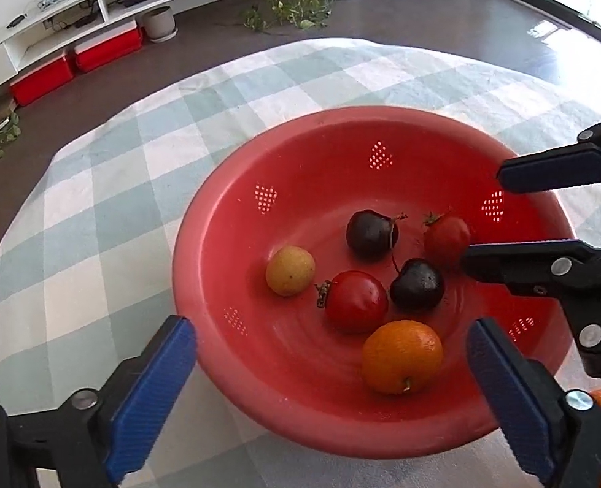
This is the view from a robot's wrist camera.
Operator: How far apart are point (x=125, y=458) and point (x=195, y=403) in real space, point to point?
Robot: 13.1 centimetres
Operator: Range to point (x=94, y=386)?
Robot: 19.0 centimetres
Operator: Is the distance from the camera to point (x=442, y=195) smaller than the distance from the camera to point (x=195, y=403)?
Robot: no
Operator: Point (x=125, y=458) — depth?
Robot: 6.2 centimetres
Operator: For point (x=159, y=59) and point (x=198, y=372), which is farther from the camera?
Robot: point (x=159, y=59)
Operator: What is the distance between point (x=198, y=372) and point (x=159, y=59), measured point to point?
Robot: 165.6 centimetres
